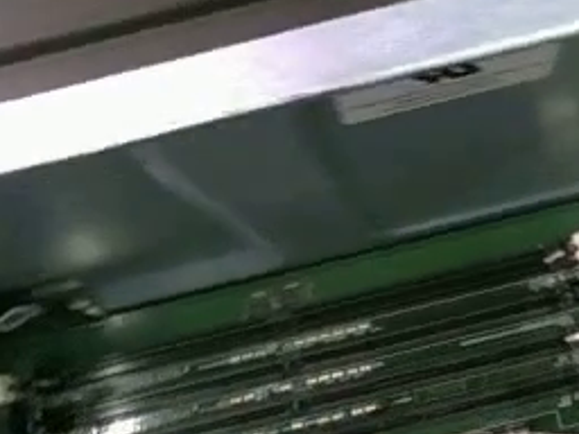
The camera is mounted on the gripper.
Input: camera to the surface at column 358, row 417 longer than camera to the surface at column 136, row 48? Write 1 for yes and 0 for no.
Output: 1
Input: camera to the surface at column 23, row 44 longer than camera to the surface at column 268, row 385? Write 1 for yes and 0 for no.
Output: 0
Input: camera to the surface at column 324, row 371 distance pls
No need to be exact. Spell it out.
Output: Two hundred twenty-five millimetres.
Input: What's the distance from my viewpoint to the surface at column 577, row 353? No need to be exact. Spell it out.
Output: Two hundred thirteen millimetres.
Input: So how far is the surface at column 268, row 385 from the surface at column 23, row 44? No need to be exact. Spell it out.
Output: One hundred fifty-two millimetres.
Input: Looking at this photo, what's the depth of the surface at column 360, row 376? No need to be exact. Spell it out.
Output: Two hundred twenty-three millimetres.
